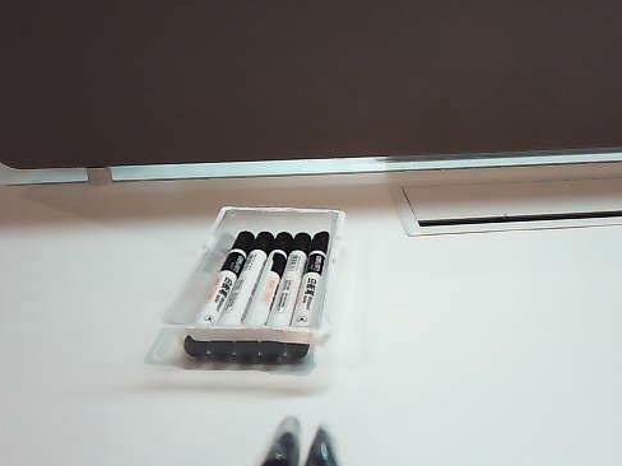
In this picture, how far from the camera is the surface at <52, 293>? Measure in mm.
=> About 446 millimeters
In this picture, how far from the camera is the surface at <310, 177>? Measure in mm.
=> About 630 millimeters
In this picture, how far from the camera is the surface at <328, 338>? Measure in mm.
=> About 382 millimeters
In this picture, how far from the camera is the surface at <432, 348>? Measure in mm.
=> About 367 millimeters
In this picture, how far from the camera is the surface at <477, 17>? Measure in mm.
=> About 540 millimeters
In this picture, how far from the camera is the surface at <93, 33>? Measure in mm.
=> About 542 millimeters
